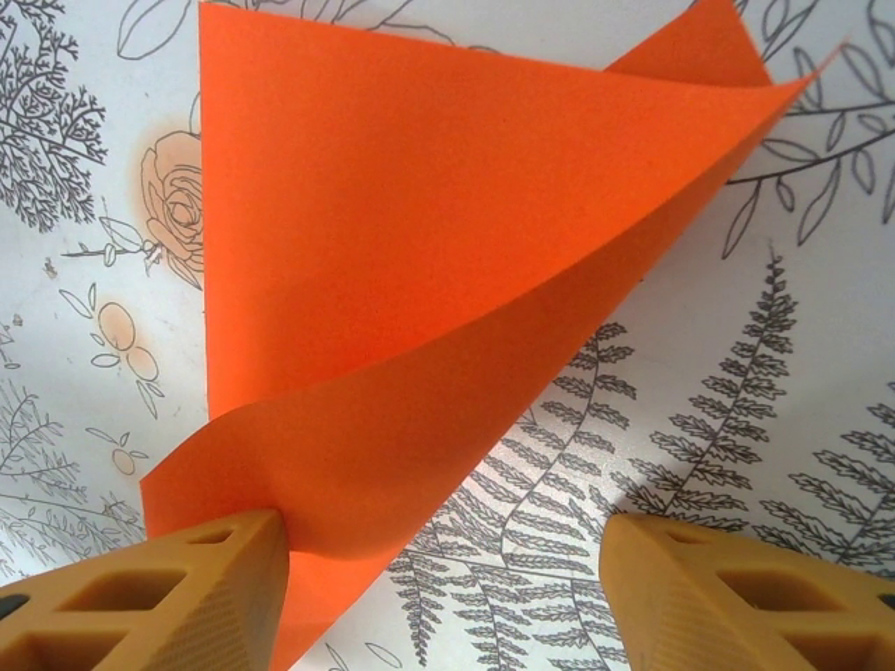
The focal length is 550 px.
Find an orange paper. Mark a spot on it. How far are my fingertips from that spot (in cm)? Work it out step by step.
Where the fingertips would meet: pixel (452, 535), depth ≈ 9.4 cm
Orange paper: pixel (434, 215), depth ≈ 7.9 cm
Forward = object depth - fingertip depth = 7.9 - 9.4 = -1.5 cm
Right of the fingertips ≈ -0.3 cm
Down from the fingertips ≈ -5.1 cm
Total distance = √(forward² + right² + down²) = √((-1.5)² + (-0.3)² + (-5.1)²) = 5.3 cm
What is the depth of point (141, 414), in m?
0.134
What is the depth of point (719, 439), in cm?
7.7
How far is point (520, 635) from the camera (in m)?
0.108
